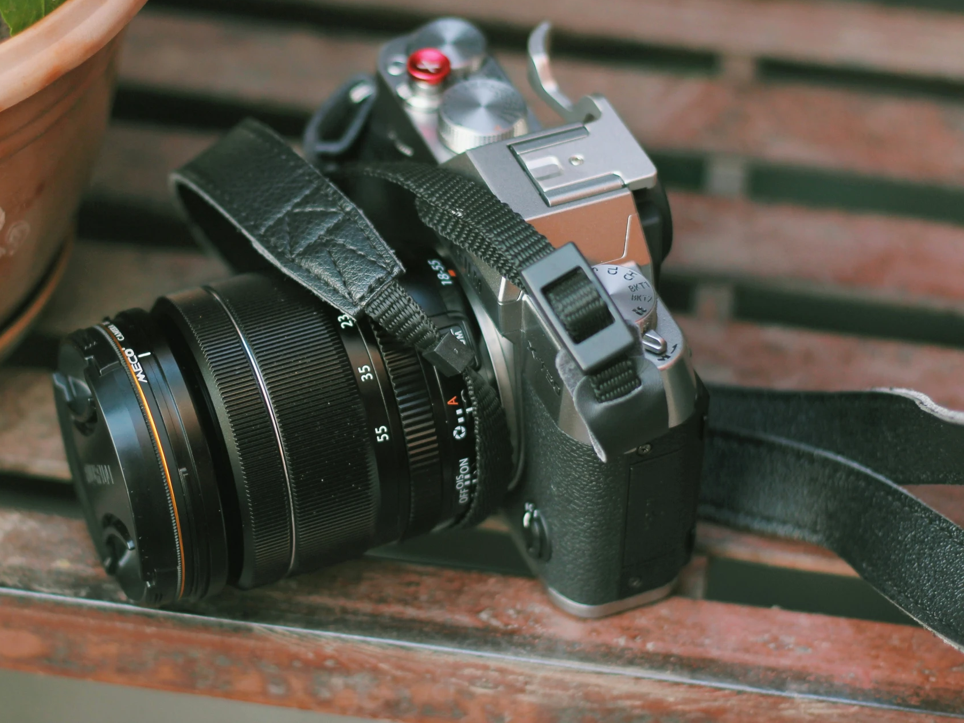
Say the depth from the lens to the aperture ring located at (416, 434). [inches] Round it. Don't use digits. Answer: sixteen inches
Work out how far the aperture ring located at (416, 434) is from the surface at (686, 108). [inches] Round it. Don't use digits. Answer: seven inches
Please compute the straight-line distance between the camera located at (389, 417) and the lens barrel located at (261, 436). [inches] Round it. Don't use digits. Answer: one inch
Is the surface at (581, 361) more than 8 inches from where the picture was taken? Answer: yes
